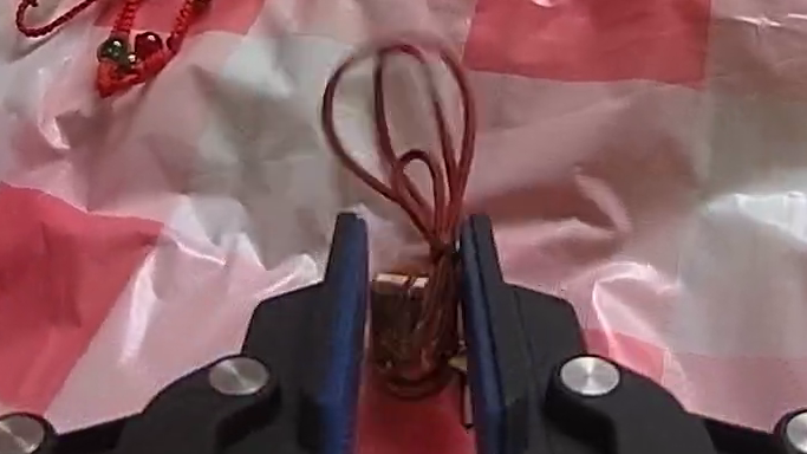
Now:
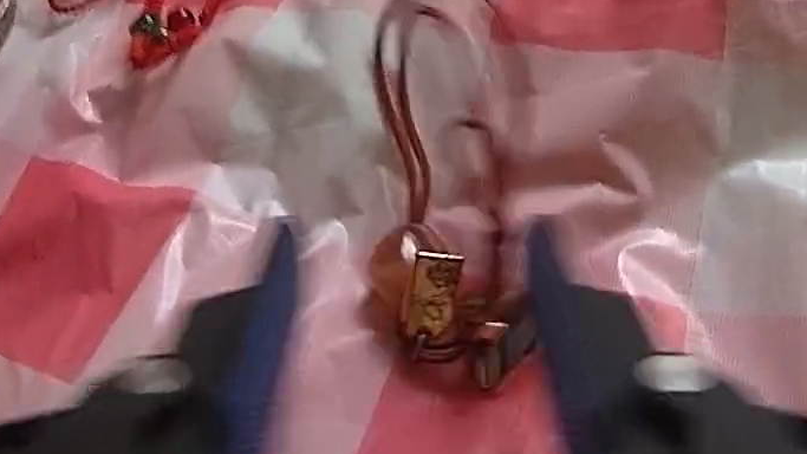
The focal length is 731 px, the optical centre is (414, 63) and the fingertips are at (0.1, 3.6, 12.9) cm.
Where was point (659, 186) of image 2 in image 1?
[637, 221]
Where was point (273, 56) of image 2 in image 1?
[242, 84]
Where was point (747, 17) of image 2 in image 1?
[728, 44]
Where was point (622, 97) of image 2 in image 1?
[599, 128]
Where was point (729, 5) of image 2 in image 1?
[710, 32]
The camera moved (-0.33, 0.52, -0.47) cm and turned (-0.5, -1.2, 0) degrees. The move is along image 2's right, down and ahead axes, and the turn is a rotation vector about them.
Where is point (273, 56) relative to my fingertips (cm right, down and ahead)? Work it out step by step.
In image 1: (242, 84)
Lens distortion: small
Without the rotation = (242, 84) rotated by (0.5, 1.2, 0) degrees = (258, 78)
Parallax in y = 78 - 56 = 22 px
Pixels from centre = 78 - 63 = 15 px
Depth = (focal length * move down - pixels from centre * move ahead) / parallax = (731 * 0.52 - 15 * (-0.47)) / 22 = (380.12 - (-7.05)) / 22 = 387.17 / 22 = 17.6 cm
Right of the camera = (x - centre x) * depth / focal length = (273 - 414) * 17.6 / 731 = -3.4 cm
Down from the camera = (y - centre y) * depth / focal length = (56 - 63) * 17.6 / 731 = -0.2 cm
From the fingertips = (right, down, depth) - fingertips = (-3.4, -0.2, 17.6) - (0.1, 3.6, 12.9) = (-3.5, -3.8, 4.7) cm
Between the fingers? no
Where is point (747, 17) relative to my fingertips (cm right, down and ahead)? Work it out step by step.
In image 1: (728, 44)
Lens distortion: too large to triangulate
Depth by eye ~ 15.3 cm
Right of the camera ~ 7.5 cm
Down from the camera ~ -1.0 cm
From the fingertips = (right, down, depth) - fingertips = (7.5, -1.0, 15.3) - (0.1, 3.6, 12.9) = (7.4, -4.6, 2.4) cm
Between the fingers? no
